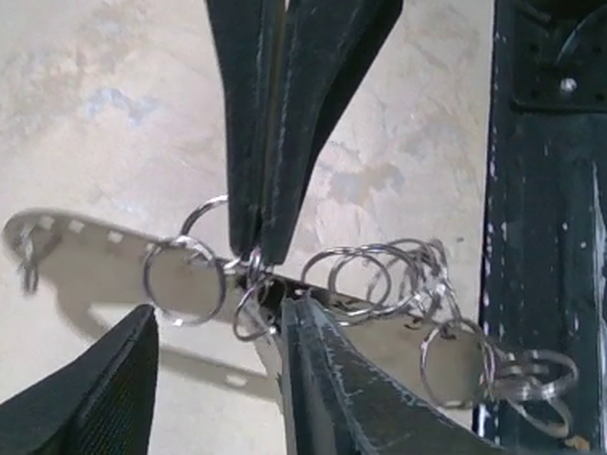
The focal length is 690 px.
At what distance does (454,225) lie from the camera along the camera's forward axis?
42.9cm

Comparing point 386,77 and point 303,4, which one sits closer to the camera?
point 303,4

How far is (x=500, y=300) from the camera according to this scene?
1.313 ft

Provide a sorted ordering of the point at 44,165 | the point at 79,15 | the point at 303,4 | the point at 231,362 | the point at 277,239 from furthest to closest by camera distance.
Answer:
the point at 79,15, the point at 44,165, the point at 231,362, the point at 277,239, the point at 303,4

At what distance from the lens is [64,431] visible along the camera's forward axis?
0.258 ft

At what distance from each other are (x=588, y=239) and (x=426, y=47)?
7.13 inches

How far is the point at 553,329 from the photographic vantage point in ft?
1.272

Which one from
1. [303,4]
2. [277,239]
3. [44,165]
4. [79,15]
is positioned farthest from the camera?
[79,15]

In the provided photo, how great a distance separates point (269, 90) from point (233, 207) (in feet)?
0.095

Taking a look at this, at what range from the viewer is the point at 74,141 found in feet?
1.612

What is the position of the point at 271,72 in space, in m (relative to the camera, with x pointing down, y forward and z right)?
(-0.030, 0.134, -0.006)

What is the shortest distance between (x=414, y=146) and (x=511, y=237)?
0.089 metres

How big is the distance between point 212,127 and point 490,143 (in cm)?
19.0

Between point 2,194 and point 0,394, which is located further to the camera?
point 2,194

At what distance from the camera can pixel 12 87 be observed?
1.724 feet

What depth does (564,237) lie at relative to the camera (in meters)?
0.412

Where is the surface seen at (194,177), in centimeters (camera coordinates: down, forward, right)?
(-3.5, 46.5, -7.5)

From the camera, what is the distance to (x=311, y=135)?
14.1 cm

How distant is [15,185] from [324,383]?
0.436 meters

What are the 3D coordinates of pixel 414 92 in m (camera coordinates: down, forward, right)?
(-0.095, 0.481, 0.076)

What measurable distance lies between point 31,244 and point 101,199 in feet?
0.180

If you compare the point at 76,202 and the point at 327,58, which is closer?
the point at 327,58

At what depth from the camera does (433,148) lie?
0.458m
